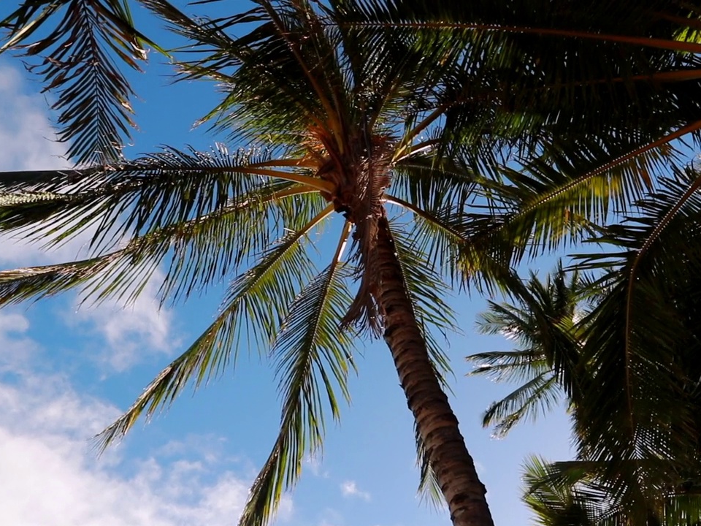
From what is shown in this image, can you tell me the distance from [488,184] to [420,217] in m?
1.28

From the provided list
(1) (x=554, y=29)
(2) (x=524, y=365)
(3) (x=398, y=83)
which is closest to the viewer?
(1) (x=554, y=29)

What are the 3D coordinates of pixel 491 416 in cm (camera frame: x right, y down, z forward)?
(334, 361, 1854)

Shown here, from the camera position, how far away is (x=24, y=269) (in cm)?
682

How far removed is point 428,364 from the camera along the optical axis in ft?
20.7

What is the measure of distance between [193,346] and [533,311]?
352cm

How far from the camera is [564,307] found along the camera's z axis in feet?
32.3

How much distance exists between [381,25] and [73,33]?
216cm

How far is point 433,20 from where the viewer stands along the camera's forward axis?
218 inches

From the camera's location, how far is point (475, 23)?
18.2 ft

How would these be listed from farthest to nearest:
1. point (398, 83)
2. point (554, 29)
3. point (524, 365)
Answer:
point (524, 365) → point (398, 83) → point (554, 29)

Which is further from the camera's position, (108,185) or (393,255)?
(393,255)

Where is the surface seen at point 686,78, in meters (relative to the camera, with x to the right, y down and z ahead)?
(2.46, -1.35, 5.78)

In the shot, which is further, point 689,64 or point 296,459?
point 296,459

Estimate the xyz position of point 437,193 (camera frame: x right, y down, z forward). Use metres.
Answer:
(0.87, -0.69, 7.87)

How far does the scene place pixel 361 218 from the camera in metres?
6.49

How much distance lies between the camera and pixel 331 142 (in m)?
7.03

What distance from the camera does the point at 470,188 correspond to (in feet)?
24.7

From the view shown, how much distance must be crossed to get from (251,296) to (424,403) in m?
2.94

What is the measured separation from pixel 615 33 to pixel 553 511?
721cm

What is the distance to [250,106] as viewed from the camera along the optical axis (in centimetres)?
722

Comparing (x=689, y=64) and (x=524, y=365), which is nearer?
(x=689, y=64)

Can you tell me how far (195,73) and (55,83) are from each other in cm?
134
